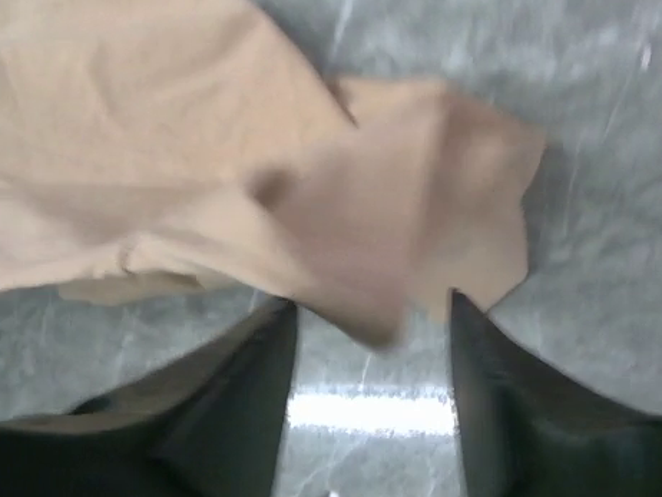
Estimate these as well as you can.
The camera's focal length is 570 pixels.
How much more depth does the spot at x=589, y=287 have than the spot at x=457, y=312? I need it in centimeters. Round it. approx. 12 cm
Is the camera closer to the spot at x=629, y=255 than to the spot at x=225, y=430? no
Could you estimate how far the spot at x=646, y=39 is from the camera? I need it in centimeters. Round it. approx. 23 cm
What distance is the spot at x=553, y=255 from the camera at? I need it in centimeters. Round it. approx. 25 cm
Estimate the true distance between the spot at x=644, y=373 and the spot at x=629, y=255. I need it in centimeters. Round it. approx. 5 cm
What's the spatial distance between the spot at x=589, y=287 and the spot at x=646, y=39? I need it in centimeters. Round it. approx. 11 cm
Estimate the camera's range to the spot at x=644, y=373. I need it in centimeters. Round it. approx. 23 cm
